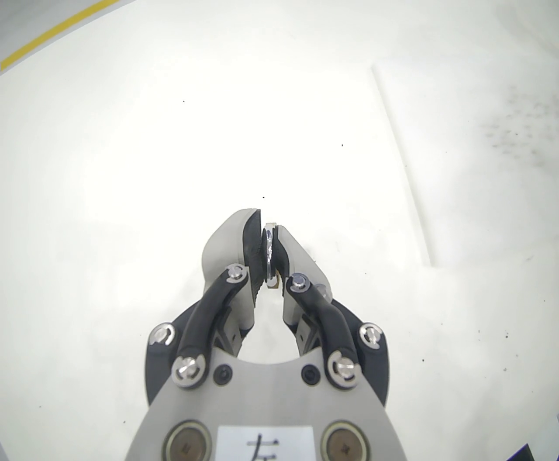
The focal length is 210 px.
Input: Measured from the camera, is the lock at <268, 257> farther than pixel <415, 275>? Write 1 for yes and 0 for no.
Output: 0
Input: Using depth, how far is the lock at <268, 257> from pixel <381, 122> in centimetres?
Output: 16.9 cm
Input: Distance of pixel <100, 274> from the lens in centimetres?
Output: 17.2 cm
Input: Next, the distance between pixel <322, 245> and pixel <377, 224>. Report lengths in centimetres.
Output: 5.1 cm
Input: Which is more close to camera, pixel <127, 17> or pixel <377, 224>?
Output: pixel <377, 224>
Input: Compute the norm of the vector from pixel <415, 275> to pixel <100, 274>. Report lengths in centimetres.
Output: 26.6 cm
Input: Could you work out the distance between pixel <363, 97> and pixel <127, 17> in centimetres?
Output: 26.9 cm
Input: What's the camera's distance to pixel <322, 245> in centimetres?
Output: 17.3 cm
